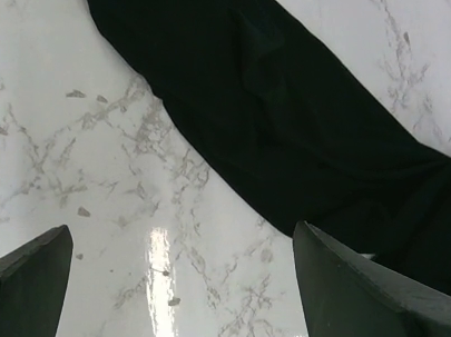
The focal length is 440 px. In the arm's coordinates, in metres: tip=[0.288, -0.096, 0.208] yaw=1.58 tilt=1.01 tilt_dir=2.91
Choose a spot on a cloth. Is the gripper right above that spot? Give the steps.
Cloth: pixel (249, 86)
Going straight down, the gripper lands at: (94, 226)
Offset right in the picture ≈ 0.109 m
Offset up in the picture ≈ 0.106 m
Picture right, in the arm's axes = (cos(yaw), sin(yaw)) = (cos(1.58), sin(1.58)) = (-0.009, 1.000)
Picture up, in the arm's axes = (-sin(yaw), cos(yaw)) = (-1.000, -0.009)
Move = offset right × picture right + offset up × picture up = 0.109 × (-0.009, 1.000) + 0.106 × (-1.000, -0.009) = (-0.107, 0.108) m
Target = tip + move = (0.288, -0.096) + (-0.107, 0.108) = (0.181, 0.012) m
Distance to move = √((-0.107)² + 0.108²) = 0.152 m
Lined up (within 0.02 m)? 0.152 ≥ 0.02, so no
